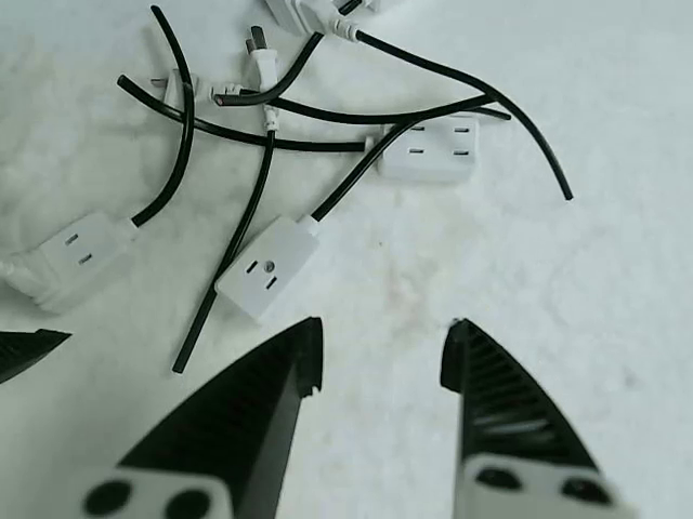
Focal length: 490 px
(1) If the loose two-prong plug at pixel x=258, y=49 and the double socket at pixel x=433, y=146 got mixed up and traded places, where would the double socket at pixel x=433, y=146 sit relative to the loose two-prong plug at pixel x=258, y=49 afterward, left or right?
Solution: left
(2) Between the double socket at pixel x=433, y=146 and the three-hole socket at pixel x=269, y=267, which has the smaller pixel column number, counting from the image's left edge: the double socket at pixel x=433, y=146 or the three-hole socket at pixel x=269, y=267?
Solution: the three-hole socket
(3) If this photo were flipped upside down, would the loose two-prong plug at pixel x=258, y=49 appear above the double socket at pixel x=433, y=146?
Solution: no
(4) If the photo were rotated 90 degrees clockwise, which would be further right: the double socket at pixel x=433, y=146 or the three-hole socket at pixel x=269, y=267?
Solution: the double socket
